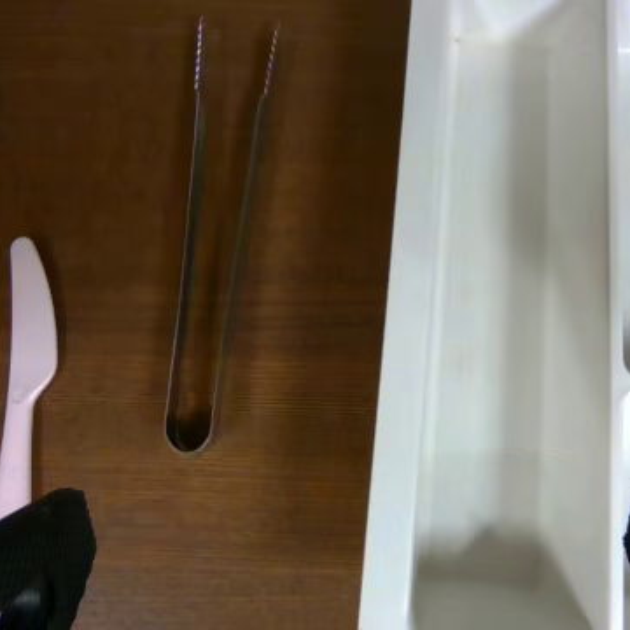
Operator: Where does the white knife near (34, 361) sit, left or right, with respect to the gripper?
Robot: left
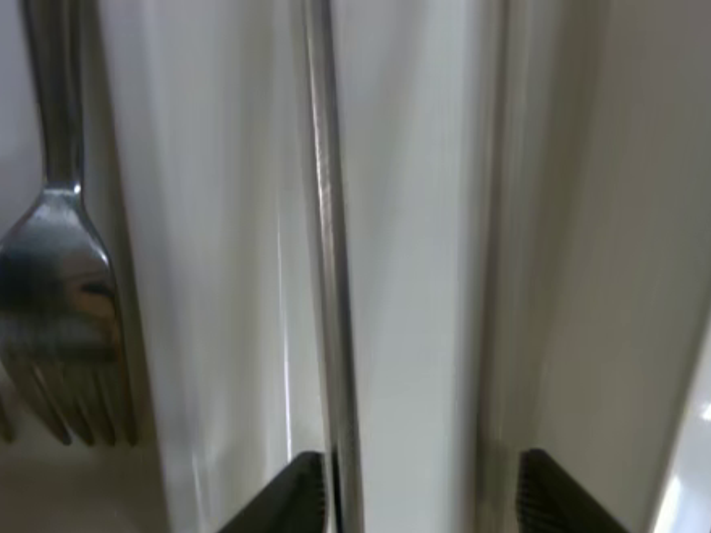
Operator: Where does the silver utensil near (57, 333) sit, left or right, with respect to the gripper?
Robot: left
